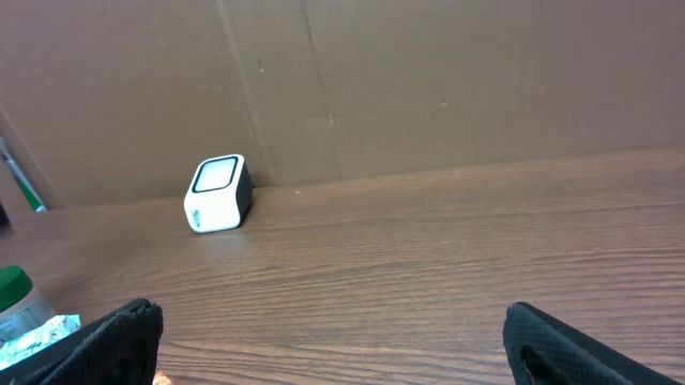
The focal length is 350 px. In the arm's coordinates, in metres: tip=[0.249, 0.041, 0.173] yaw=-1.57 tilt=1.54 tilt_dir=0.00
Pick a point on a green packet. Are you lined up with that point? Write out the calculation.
Green packet: at (60, 325)
Spot straight below the gripper: below the picture
Error right in the picture ≈ -0.342 m
Error up in the picture ≈ 0.200 m
Picture right, in the arm's axes = (cos(yaw), sin(yaw)) = (cos(-1.57), sin(-1.57)) = (0.001, -1.000)
Picture up, in the arm's axes = (-sin(yaw), cos(yaw)) = (1.000, 0.001)
Move = error right × picture right + error up × picture up = -0.342 × (0.001, -1.000) + 0.200 × (1.000, 0.001) = (0.200, 0.342) m
New position = tip + move = (0.249, 0.041) + (0.200, 0.342) = (0.449, 0.383) m
Distance to move = √(0.200² + 0.342²) = 0.396 m
Lined up (within 0.02 m)? 0.396 ≥ 0.02, so no
